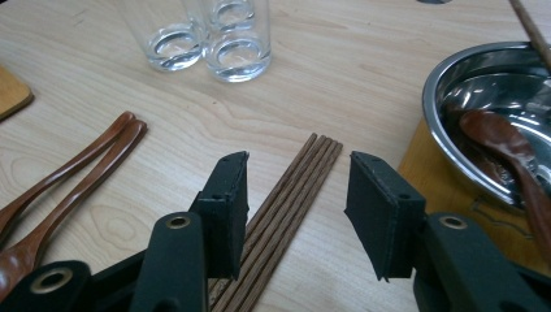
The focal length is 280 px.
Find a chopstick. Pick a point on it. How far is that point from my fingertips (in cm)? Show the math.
Where the fingertips would meet: at (296, 172), depth ~ 11.2 cm
Chopstick: at (272, 228), depth ~ 17.7 cm
Forward = object depth - fingertip depth = 17.7 - 11.2 = 6.5 cm
Right of the fingertips ~ -1.0 cm
Down from the fingertips ~ 3.9 cm
Total distance = sqrt(forward**2 + right**2 + down**2) = sqrt(6.5**2 + (-1.0)**2 + 3.9**2) = 7.6 cm
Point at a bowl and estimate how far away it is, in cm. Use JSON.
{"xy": [493, 78], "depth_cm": 19.4}
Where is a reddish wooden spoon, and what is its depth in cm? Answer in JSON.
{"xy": [16, 207], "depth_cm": 19.7}
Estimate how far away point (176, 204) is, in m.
0.20
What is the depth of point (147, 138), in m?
0.24
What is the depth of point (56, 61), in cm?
31.7
